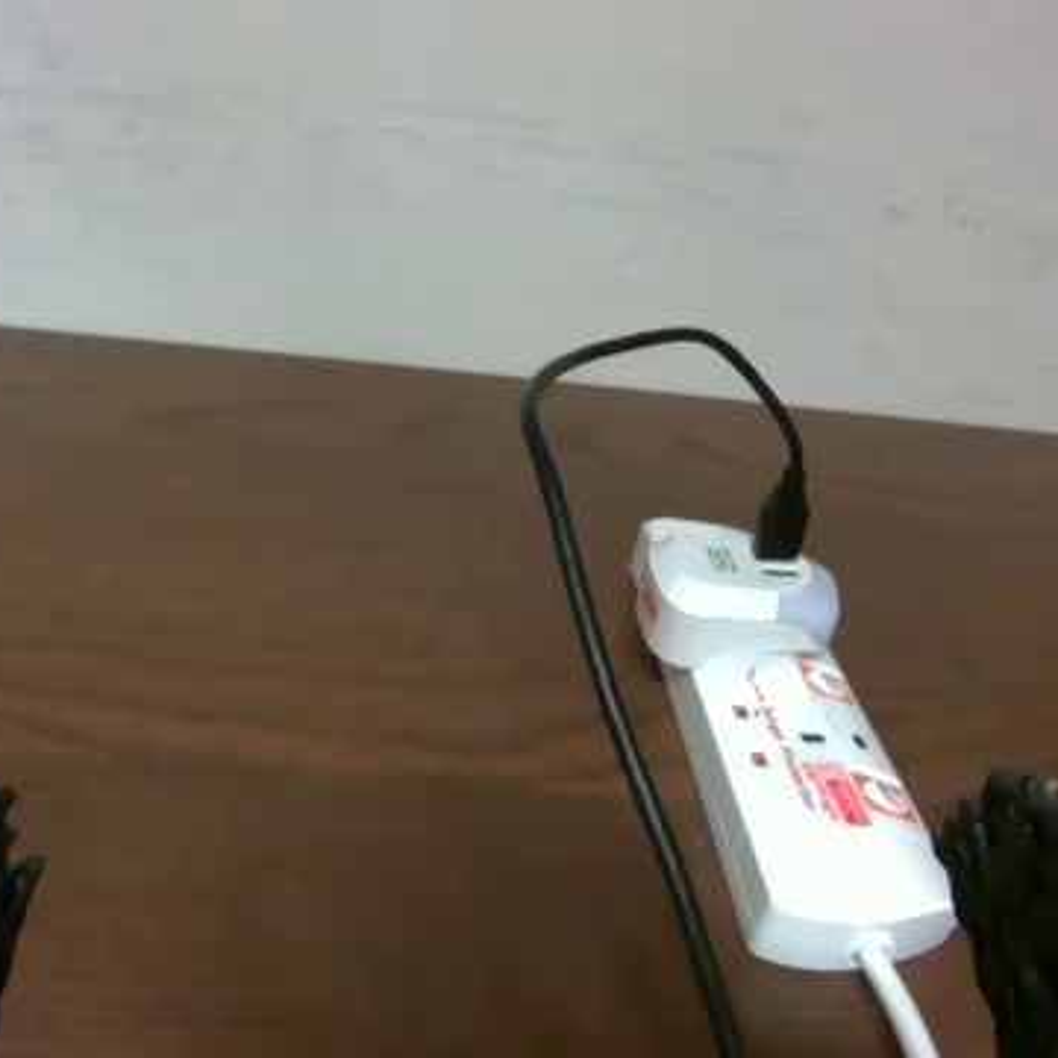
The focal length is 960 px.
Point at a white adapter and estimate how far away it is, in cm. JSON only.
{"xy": [821, 839], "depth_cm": 27.5}
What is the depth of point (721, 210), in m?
0.56
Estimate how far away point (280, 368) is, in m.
0.58
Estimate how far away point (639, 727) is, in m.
0.34
